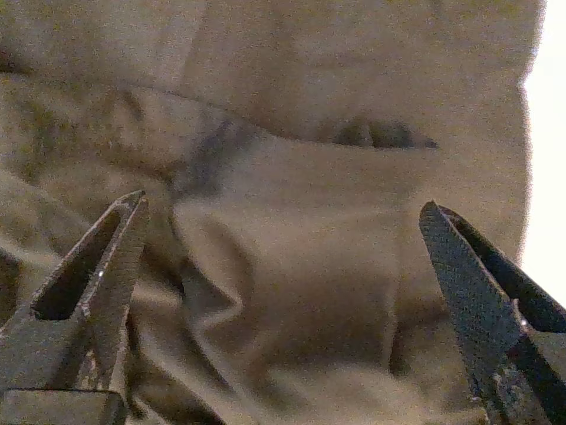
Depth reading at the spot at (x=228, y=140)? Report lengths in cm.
12.3 centimeters
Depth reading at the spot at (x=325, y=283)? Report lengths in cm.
12.9 centimeters
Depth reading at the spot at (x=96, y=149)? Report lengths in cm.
11.7 centimeters
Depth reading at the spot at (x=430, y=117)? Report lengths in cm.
13.8 centimeters
